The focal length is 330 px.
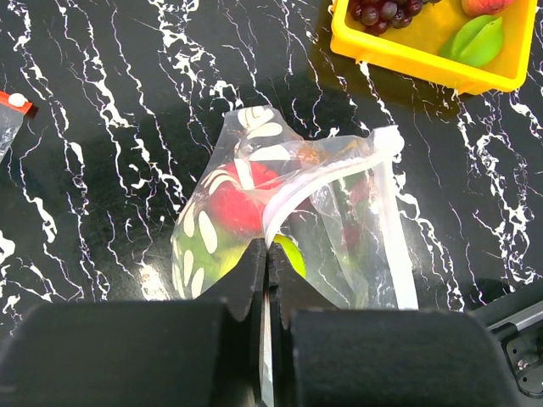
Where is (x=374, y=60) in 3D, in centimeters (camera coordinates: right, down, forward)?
(12.9, -18.6, 41.8)

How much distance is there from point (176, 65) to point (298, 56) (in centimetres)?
15.2

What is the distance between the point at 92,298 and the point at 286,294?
358mm

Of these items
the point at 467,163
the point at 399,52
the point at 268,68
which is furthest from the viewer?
the point at 467,163

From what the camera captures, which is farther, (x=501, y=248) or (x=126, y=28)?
(x=501, y=248)

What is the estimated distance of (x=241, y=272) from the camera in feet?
0.339

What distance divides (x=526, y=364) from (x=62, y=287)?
0.588m

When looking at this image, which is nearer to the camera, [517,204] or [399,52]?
[399,52]

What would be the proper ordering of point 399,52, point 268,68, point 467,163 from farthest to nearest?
point 467,163 > point 268,68 > point 399,52

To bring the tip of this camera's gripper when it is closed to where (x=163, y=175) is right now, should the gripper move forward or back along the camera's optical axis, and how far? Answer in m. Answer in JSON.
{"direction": "forward", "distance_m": 0.238}

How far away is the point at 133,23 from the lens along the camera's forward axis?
15.40 inches

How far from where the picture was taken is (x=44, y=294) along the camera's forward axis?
0.361 metres

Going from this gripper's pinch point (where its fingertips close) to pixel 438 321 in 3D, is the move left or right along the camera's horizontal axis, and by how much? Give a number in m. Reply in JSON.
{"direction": "right", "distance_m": 0.019}

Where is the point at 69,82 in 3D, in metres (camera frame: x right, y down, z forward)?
(-0.234, -0.143, 0.376)

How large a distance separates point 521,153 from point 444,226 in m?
0.162

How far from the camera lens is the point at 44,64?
0.373 meters

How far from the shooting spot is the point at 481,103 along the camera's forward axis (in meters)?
0.457

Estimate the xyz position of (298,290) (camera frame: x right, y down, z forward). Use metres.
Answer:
(0.007, 0.023, 0.090)

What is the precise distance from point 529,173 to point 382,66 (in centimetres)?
26.1

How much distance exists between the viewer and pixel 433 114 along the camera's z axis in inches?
17.53

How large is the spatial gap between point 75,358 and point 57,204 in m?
0.405

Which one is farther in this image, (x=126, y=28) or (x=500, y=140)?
(x=500, y=140)

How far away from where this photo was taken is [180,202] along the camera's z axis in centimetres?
38.9

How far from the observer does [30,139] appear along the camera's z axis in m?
0.367

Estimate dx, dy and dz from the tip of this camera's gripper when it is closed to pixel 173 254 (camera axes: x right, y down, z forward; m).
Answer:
(-0.111, 0.036, 0.228)

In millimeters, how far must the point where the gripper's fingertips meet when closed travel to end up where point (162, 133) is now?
292

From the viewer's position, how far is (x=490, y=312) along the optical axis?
1.464 feet
